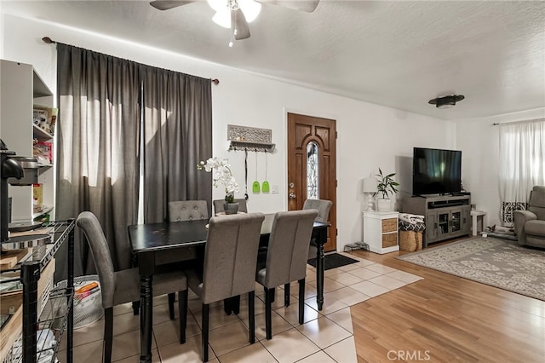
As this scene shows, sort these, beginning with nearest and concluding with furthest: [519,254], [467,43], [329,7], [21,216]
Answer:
[21,216] → [329,7] → [467,43] → [519,254]

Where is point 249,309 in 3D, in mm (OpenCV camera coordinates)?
(-168, 956, 1908)

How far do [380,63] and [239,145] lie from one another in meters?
2.01

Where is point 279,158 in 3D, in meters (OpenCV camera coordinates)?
(0.11, -0.34, 3.73)

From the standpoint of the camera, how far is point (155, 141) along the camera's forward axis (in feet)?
9.05

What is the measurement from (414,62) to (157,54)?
3000 mm

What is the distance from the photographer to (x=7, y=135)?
1641 mm

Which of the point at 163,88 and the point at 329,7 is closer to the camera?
the point at 329,7

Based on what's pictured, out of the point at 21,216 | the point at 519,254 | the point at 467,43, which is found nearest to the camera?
the point at 21,216

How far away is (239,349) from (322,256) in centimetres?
104

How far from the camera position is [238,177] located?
11.1 ft

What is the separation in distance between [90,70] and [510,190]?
292 inches

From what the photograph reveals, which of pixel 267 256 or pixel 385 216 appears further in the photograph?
pixel 385 216

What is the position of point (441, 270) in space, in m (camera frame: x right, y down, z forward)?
(2.26, 1.19, 3.42)

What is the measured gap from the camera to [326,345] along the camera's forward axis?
1893 millimetres

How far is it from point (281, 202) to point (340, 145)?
60.2 inches

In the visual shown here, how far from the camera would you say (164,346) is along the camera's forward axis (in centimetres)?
190

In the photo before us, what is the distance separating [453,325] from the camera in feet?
7.04

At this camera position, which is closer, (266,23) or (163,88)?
(266,23)

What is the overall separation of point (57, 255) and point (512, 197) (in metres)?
7.54

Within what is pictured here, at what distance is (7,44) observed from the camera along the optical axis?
86.9 inches

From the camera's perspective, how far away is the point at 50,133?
7.14 feet

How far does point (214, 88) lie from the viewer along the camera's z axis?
3.21 metres
